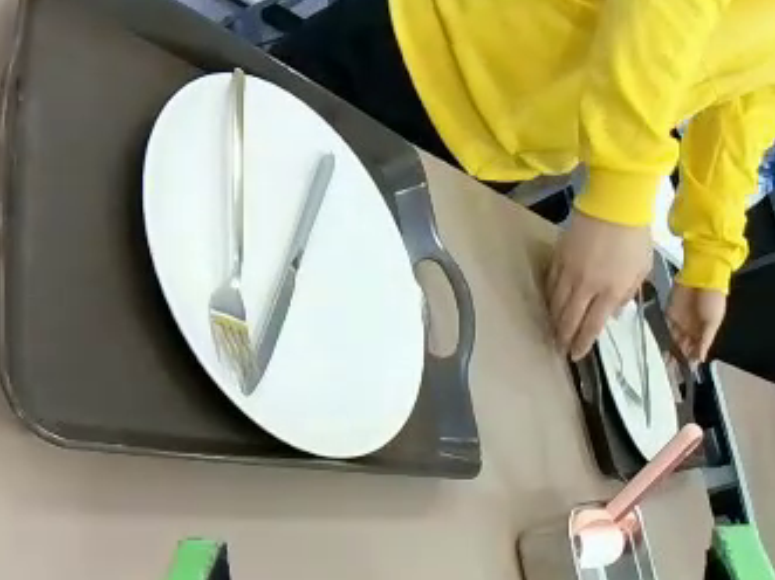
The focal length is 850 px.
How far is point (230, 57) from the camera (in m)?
0.526
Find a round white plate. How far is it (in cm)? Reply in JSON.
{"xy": [343, 382], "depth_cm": 53.2}
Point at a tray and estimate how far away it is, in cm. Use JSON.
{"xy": [101, 375], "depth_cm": 38.6}
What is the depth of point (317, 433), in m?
0.487
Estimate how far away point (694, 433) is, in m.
0.700
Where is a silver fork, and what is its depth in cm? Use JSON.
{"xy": [228, 307], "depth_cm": 46.3}
